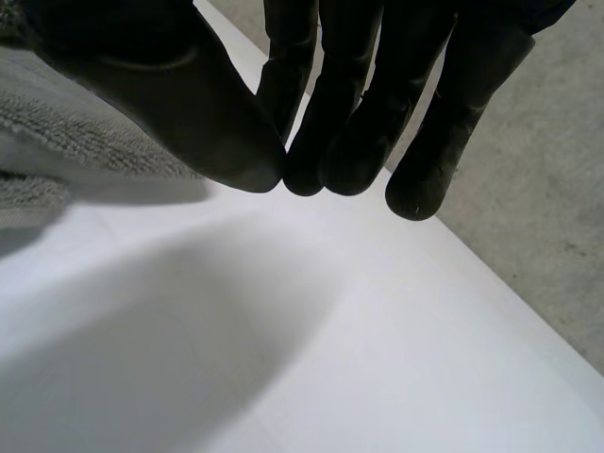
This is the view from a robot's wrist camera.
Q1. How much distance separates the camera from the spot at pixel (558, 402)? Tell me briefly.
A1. Roughly 0.386 metres.

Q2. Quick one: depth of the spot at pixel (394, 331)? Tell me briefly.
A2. 0.296 metres or so.

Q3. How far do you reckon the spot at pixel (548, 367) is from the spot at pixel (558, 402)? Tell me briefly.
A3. ~0.065 metres

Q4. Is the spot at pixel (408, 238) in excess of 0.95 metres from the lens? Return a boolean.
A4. False

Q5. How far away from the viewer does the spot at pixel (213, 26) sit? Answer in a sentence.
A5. That's 0.657 metres.

